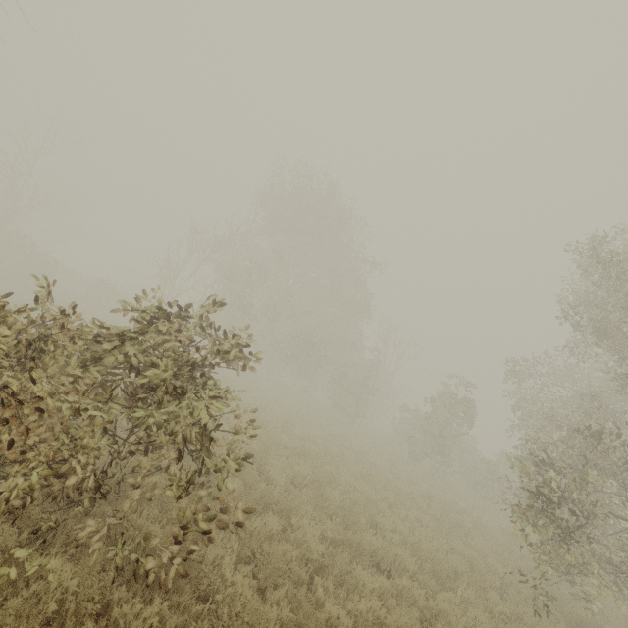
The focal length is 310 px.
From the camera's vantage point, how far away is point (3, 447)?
3.47 metres

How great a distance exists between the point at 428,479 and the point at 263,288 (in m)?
17.0

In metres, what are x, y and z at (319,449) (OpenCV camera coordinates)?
(0.21, 5.35, 12.35)

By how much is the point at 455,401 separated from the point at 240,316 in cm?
1525

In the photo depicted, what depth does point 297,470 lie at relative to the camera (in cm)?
962

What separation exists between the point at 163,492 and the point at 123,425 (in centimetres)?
426

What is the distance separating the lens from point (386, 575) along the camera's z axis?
7059 mm

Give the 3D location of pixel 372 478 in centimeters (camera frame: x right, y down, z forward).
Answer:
(223, 628, 1199)

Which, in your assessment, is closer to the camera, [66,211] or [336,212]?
[336,212]

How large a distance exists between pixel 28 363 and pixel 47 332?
1.76ft

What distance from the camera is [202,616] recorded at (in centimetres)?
404

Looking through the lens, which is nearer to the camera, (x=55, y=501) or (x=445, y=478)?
(x=55, y=501)

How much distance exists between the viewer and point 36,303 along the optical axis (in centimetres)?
384

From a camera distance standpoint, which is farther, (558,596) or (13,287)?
(13,287)

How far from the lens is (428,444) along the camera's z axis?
19.7m

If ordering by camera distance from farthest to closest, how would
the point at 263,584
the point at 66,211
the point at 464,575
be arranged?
the point at 66,211, the point at 464,575, the point at 263,584

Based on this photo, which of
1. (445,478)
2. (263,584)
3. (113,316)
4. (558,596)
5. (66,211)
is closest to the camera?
(263,584)

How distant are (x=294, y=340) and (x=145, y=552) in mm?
18527

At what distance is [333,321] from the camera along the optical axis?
2783cm

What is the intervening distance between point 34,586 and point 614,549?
12.5 meters

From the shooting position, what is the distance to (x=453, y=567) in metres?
7.34

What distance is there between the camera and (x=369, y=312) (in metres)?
28.1
